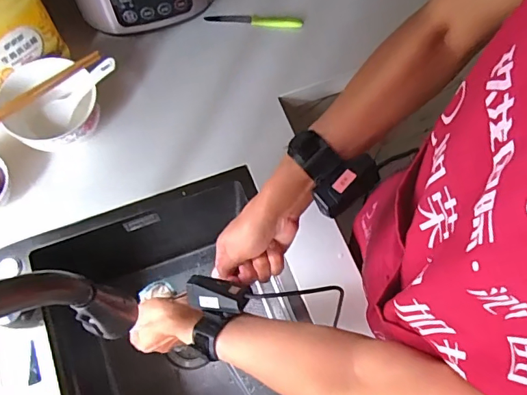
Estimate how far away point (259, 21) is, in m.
0.867
